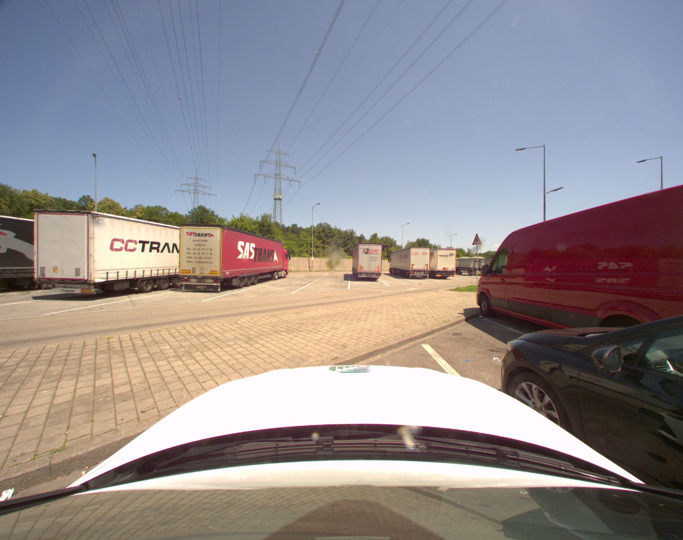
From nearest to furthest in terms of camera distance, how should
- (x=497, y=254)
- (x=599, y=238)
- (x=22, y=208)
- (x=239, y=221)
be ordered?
(x=599, y=238), (x=497, y=254), (x=239, y=221), (x=22, y=208)

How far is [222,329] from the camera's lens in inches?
226

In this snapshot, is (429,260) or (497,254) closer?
(497,254)

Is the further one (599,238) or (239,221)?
(239,221)

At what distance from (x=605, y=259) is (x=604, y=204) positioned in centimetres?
90

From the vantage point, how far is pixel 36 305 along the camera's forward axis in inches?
416

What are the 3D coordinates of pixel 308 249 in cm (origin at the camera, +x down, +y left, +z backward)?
(-387, 757, -5118)

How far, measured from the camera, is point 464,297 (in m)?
12.1

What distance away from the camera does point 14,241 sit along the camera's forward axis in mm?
13615

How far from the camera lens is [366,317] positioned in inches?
287

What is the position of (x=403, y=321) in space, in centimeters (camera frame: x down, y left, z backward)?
(141, -154, -694)

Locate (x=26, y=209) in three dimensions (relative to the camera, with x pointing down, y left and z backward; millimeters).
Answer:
(-16625, 91548, -73094)

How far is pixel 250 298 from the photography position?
13.3m

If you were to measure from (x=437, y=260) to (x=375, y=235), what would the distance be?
3823 centimetres

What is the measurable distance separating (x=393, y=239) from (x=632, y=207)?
71.4 meters

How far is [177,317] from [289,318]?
11.9 ft

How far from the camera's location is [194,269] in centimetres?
1510

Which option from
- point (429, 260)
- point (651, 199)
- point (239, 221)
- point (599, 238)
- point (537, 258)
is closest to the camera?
point (651, 199)

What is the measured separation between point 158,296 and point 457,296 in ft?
50.6

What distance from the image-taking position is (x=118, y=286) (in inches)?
509

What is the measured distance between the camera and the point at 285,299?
12.5 metres

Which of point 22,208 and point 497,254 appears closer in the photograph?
point 497,254

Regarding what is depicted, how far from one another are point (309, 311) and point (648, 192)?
7481mm
